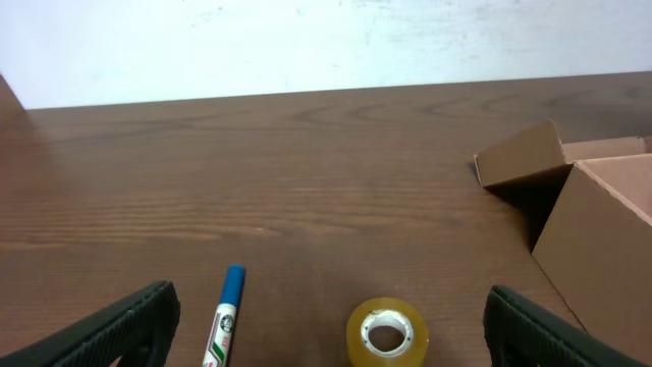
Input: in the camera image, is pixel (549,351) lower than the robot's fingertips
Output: Yes.
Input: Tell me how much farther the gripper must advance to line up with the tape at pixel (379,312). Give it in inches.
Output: It's 4.0 in.
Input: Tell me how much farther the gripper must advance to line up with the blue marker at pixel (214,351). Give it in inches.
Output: It's 3.2 in.
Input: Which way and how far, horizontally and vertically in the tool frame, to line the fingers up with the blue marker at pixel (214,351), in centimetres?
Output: Shift 7.8 cm left and 13.0 cm down.
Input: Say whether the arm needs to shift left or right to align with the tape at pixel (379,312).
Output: Right!
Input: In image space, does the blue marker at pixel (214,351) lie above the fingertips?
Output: No.
